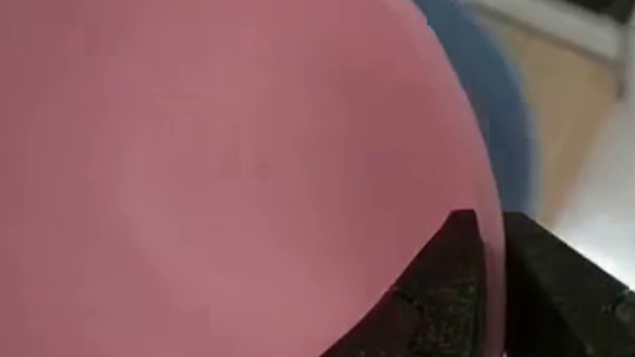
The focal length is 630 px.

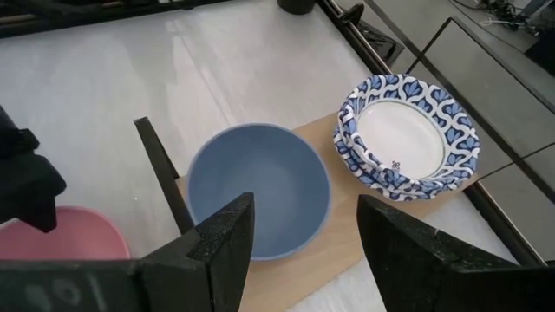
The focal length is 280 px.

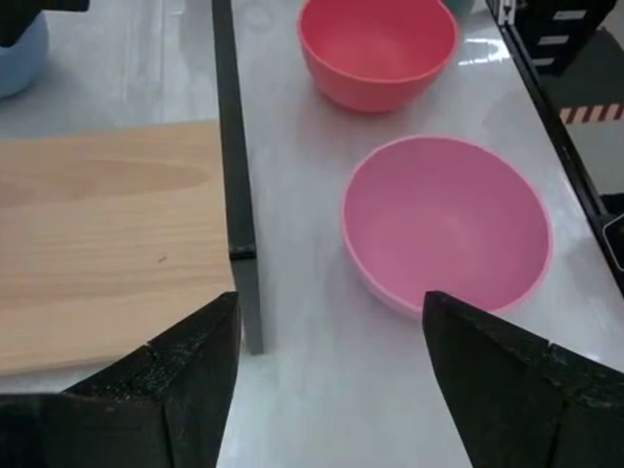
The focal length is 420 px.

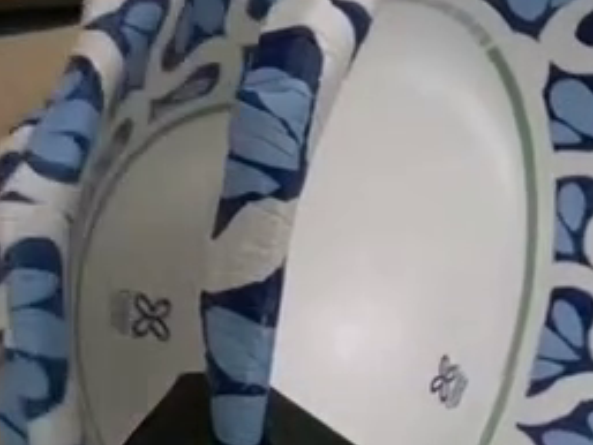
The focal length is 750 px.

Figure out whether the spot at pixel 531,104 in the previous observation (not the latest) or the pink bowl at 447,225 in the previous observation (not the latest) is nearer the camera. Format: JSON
{"value": "pink bowl at 447,225 in the previous observation (not the latest)"}

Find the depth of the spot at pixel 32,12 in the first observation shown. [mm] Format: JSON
{"value_mm": 149}

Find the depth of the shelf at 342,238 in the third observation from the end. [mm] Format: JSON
{"value_mm": 348}

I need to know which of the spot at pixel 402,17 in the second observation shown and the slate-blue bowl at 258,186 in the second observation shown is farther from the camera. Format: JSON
{"value": "spot at pixel 402,17 in the second observation shown"}

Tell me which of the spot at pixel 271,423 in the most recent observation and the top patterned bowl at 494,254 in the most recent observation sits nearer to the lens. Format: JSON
{"value": "spot at pixel 271,423 in the most recent observation"}

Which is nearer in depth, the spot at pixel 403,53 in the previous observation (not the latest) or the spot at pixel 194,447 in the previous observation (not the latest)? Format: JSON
{"value": "spot at pixel 194,447 in the previous observation (not the latest)"}

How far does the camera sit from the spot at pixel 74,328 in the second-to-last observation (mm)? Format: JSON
{"value_mm": 285}

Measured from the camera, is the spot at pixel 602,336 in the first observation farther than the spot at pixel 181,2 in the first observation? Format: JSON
{"value": false}

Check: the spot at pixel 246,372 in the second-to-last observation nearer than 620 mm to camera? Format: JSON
{"value": true}

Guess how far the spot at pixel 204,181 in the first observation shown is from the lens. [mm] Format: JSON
{"value_mm": 164}

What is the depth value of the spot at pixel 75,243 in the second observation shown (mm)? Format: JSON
{"value_mm": 320}

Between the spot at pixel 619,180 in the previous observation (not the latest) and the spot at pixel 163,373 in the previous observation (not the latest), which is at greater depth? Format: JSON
{"value": "spot at pixel 619,180 in the previous observation (not the latest)"}

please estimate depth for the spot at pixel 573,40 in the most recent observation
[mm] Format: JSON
{"value_mm": 189}

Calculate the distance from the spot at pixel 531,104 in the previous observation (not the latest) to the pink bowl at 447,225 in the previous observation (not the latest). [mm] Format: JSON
{"value_mm": 208}

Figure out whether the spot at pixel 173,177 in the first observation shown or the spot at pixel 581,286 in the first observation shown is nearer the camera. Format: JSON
{"value": "spot at pixel 581,286 in the first observation shown"}

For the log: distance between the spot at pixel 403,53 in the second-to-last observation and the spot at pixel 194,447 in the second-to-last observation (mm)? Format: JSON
{"value_mm": 468}

